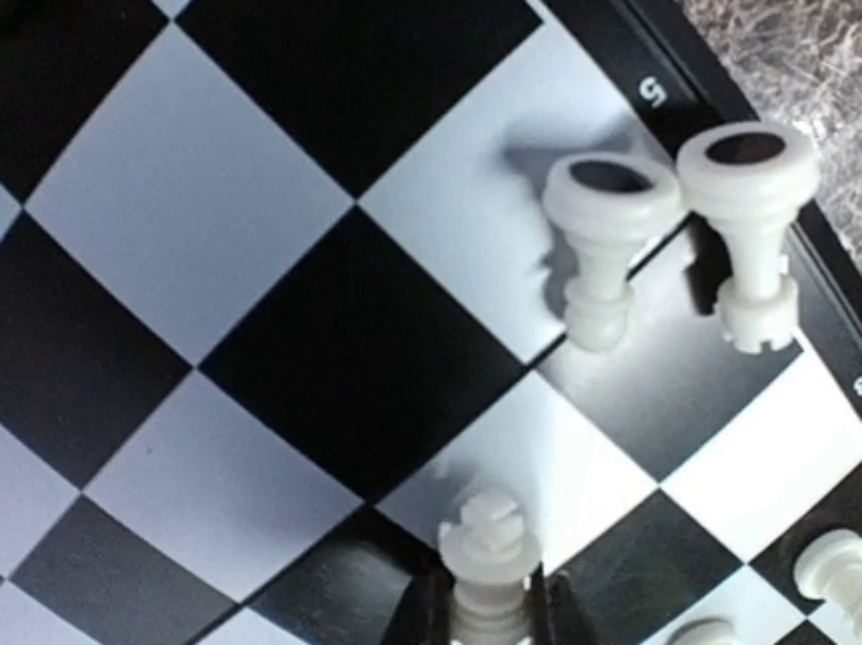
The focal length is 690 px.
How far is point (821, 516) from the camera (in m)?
0.111
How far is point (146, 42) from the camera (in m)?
0.073
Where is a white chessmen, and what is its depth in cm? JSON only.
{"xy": [831, 566], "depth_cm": 10.7}
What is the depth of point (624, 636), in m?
0.112
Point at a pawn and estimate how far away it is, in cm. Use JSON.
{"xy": [608, 200], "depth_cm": 7.2}
